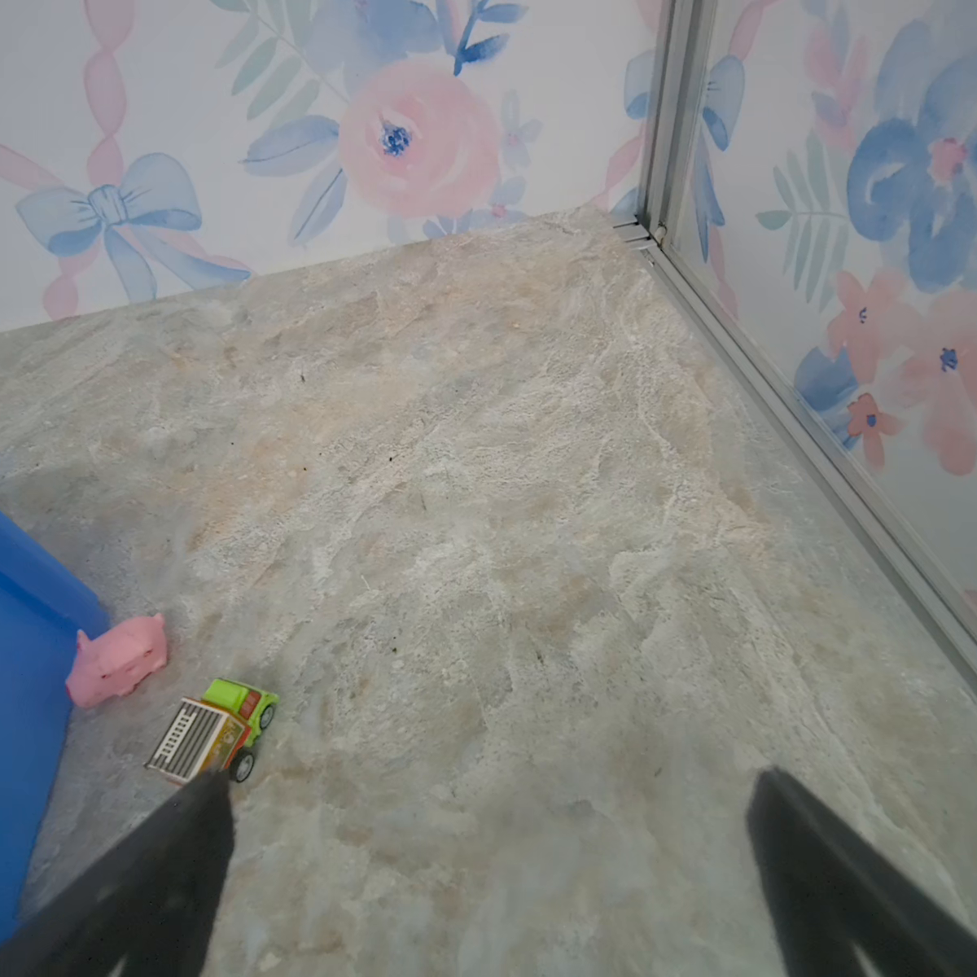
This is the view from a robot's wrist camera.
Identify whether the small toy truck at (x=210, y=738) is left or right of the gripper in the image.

left

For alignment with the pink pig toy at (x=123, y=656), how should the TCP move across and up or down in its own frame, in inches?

left: 7.3 and down: 4.4

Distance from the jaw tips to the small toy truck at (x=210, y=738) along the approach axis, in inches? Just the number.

4.3

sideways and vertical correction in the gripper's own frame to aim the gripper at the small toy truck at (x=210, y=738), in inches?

left: 4.8 and down: 4.5

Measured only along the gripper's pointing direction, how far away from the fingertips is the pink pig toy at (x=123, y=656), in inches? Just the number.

6.0

